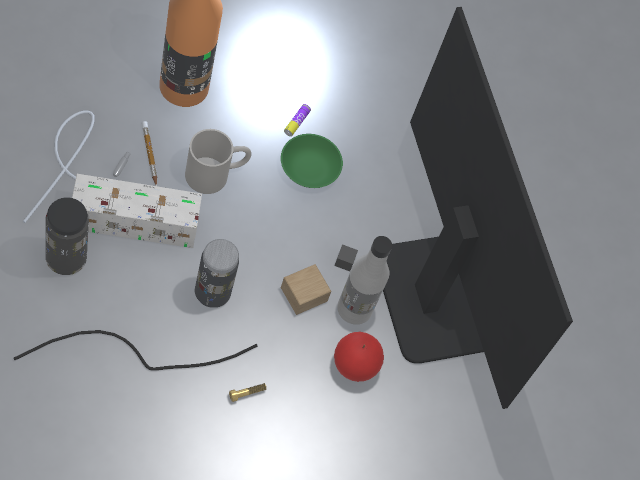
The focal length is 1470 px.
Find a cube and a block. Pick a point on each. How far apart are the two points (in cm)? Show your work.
Cube: pixel (346, 258), depth ≈ 245.7 cm
Block: pixel (305, 289), depth ≈ 240.3 cm
Gap in the image plane ≈ 8.4 cm
Depth gap = 245.7 − 240.3 = 5.4 cm
Distance = √(gap in the image plane² + depth gap²) = √(8.4² + 5.4²) = 10.0 cm
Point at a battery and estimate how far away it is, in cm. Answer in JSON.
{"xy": [297, 120], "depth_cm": 258.1}
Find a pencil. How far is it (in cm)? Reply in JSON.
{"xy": [149, 151], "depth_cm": 251.3}
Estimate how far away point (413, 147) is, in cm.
261.6
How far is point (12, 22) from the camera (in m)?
2.600
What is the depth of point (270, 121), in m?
2.592
